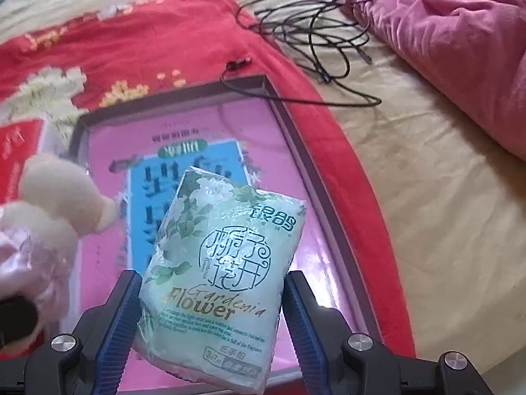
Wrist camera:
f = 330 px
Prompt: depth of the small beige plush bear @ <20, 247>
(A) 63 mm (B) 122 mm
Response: (B) 122 mm

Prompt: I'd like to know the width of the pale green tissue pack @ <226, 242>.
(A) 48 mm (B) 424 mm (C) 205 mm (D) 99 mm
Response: (A) 48 mm

